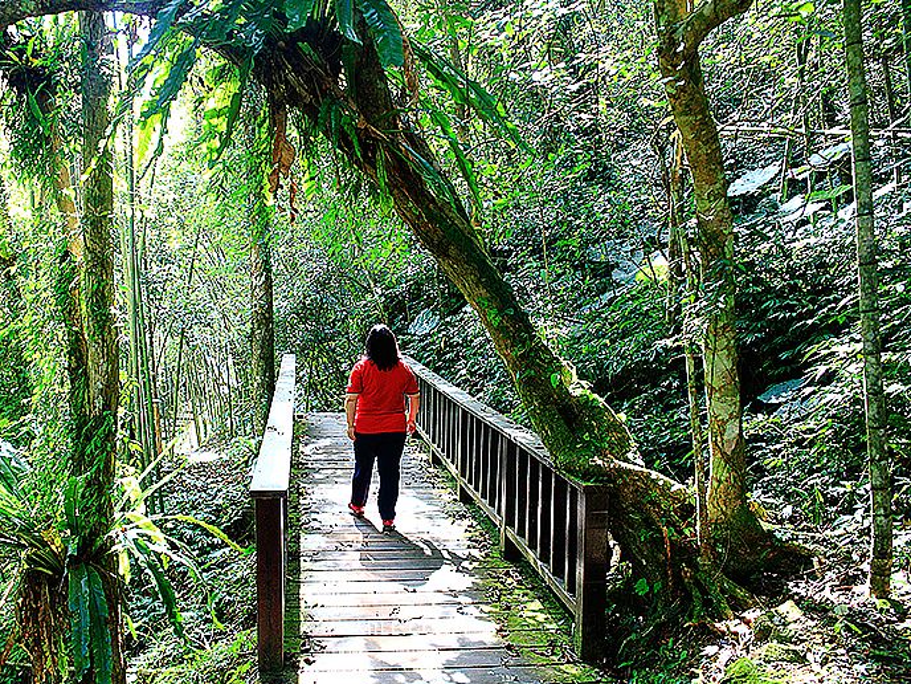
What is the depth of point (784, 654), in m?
2.459
